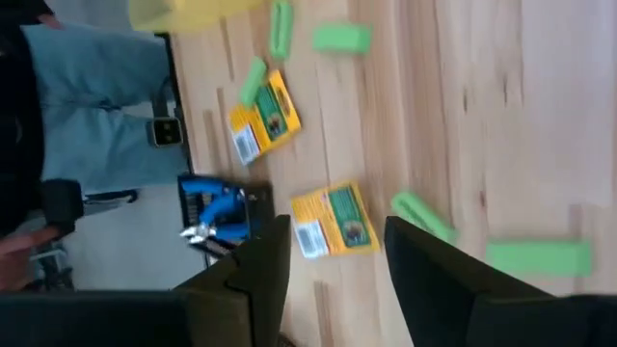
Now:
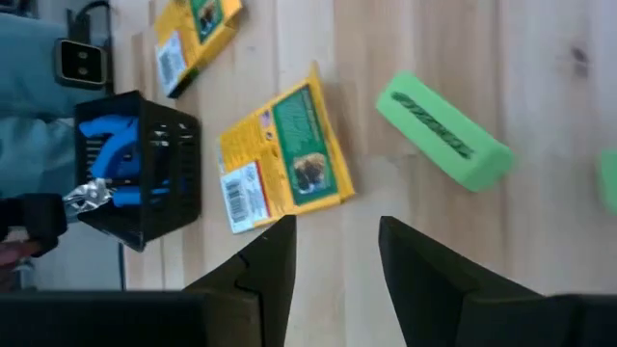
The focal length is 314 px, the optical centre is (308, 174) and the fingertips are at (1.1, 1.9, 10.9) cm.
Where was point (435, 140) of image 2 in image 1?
[420, 226]
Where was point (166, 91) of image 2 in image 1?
[243, 162]
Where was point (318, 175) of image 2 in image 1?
[359, 234]
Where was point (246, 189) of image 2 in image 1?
[313, 235]
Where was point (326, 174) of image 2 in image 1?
[363, 234]
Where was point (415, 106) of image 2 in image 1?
[410, 208]
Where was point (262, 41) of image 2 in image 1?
[313, 143]
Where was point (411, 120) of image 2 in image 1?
[408, 216]
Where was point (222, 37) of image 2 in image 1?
[286, 139]
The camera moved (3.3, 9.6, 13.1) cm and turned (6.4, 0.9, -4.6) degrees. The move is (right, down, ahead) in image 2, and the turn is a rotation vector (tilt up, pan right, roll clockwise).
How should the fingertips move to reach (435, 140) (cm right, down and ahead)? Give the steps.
Match in image 1: (420, 226)
Lens distortion: small
Without the rotation = (420, 226) rotated by (-6.4, -0.9, 4.6) degrees = (411, 271)
Shift in y = 271 - 140 = 131 px
Pixels from centre = 271 - 174 = 97 px
Depth = (focal length * move down - pixels from centre * move ahead) / shift = (314 * 9.6 - 97 * 13.1) / 131 = (3014.4 - 1270.7) / 131 = 1743.7 / 131 = 13.3 cm
Right of the camera = (x - centre x) * depth / focal length = (435 - 308) * 13.3 / 314 = 5.4 cm
Down from the camera = (y - centre y) * depth / focal length = (140 - 174) * 13.3 / 314 = -1.4 cm
Offset = (right, down, depth) - fingertips = (5.4, -1.4, 13.3) - (1.1, 1.9, 10.9) = (4.3, -3.3, 2.4) cm
Would closing now pinch that exact spot? no
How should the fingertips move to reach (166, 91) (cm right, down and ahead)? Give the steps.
Match in image 1: (243, 162)
Lens distortion: small
Without the rotation = (243, 162) rotated by (-6.4, -0.9, 4.6) degrees = (238, 192)
Shift in y = 192 - 91 = 101 px
Pixels from centre = 192 - 174 = 18 px
Depth = (focal length * move down - pixels from centre * move ahead) / shift = (314 * 9.6 - 18 * 13.1) / 101 = (3014.4 - 235.8) / 101 = 2778.6 / 101 = 27.5 cm
Right of the camera = (x - centre x) * depth / focal length = (166 - 308) * 27.5 / 314 = -12.4 cm
Down from the camera = (y - centre y) * depth / focal length = (91 - 174) * 27.5 / 314 = -7.3 cm
Offset = (right, down, depth) - fingertips = (-12.4, -7.3, 27.5) - (1.1, 1.9, 10.9) = (-13.5, -9.2, 16.6) cm
Would closing now pinch that exact spot? no
